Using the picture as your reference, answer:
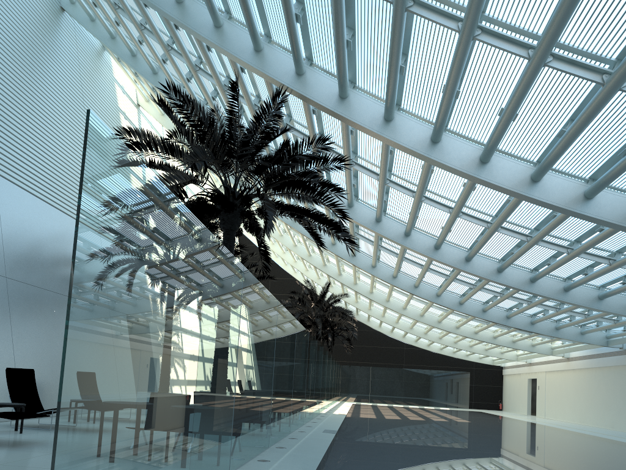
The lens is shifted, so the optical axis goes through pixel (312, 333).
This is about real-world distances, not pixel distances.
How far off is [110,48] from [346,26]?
12002mm

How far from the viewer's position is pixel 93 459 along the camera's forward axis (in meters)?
3.23

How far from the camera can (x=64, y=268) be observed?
14905mm

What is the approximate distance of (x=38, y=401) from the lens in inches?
440

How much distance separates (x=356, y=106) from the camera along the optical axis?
9913 millimetres

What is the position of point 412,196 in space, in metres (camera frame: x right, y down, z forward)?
(2.40, -3.33, 12.87)

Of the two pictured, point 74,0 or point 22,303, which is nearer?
point 22,303

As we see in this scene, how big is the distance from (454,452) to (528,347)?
709 inches

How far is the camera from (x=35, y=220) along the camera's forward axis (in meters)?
13.9

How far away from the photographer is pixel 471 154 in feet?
31.6

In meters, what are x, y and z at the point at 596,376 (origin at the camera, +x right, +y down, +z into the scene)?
(12.56, 1.84, 23.57)

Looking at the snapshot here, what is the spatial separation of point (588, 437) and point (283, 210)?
13.3 m

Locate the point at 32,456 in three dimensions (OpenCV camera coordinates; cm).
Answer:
(-374, 163, 711)

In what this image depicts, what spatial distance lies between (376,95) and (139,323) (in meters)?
7.96

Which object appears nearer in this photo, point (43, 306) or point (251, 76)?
point (251, 76)

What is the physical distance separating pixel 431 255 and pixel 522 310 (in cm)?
562

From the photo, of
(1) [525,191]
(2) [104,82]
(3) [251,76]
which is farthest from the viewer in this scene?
(2) [104,82]

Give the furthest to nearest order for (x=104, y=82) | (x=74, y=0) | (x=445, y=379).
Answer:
(x=445, y=379)
(x=104, y=82)
(x=74, y=0)

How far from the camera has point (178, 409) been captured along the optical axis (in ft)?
15.3

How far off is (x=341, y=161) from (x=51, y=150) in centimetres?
970

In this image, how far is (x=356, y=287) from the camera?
91.9 ft

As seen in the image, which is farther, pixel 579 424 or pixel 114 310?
pixel 579 424

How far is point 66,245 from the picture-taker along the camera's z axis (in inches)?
601
